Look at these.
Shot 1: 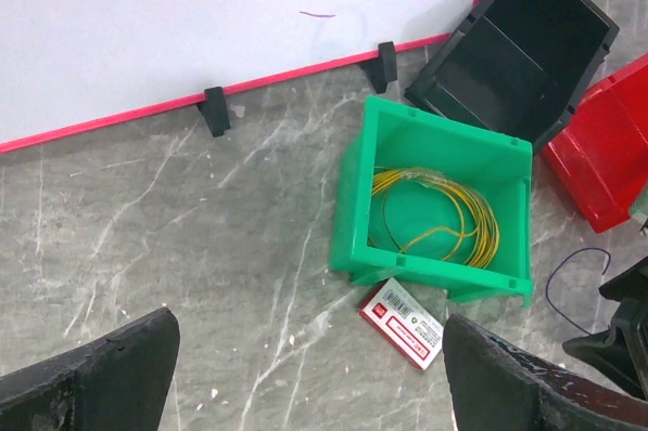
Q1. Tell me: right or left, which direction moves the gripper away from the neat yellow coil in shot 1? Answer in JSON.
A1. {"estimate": "left"}

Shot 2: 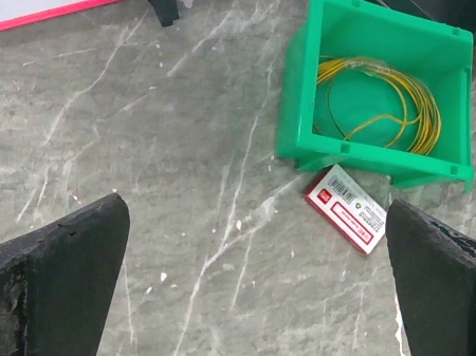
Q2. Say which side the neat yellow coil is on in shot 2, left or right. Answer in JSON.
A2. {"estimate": "right"}

